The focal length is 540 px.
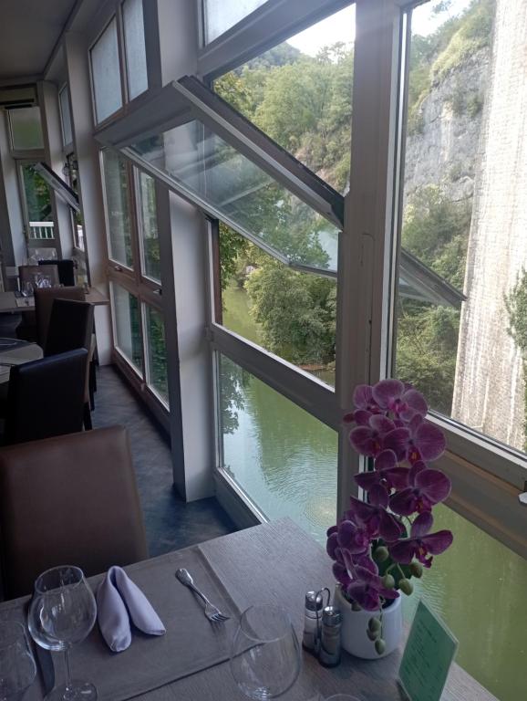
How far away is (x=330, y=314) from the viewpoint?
169cm

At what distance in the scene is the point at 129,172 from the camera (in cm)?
405

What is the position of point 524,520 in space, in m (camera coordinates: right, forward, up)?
(0.50, 1.03, -0.33)

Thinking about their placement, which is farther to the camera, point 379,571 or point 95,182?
point 95,182

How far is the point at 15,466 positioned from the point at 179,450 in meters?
1.59

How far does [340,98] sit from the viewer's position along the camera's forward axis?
1.51 meters

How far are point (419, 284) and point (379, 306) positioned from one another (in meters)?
0.12

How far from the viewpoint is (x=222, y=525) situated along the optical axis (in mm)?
2711

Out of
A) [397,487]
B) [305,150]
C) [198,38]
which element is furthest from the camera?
[198,38]

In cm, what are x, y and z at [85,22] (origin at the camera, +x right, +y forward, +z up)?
(-153, 462, 282)

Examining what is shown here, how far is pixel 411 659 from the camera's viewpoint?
0.86m

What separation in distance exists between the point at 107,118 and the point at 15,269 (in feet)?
10.7

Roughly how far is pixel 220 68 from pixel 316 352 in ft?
4.18

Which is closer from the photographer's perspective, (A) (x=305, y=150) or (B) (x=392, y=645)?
(B) (x=392, y=645)

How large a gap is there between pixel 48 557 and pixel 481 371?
3.71 ft

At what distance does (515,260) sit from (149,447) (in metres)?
2.95

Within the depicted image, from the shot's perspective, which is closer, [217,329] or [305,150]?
[305,150]

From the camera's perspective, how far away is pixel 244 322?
7.87 feet

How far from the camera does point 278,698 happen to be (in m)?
0.87

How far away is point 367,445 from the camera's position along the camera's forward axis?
0.83 metres

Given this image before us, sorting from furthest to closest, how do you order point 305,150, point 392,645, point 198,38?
1. point 198,38
2. point 305,150
3. point 392,645

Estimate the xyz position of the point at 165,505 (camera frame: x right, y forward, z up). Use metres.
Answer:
(-0.53, 2.89, -0.83)

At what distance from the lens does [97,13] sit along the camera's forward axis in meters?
4.35
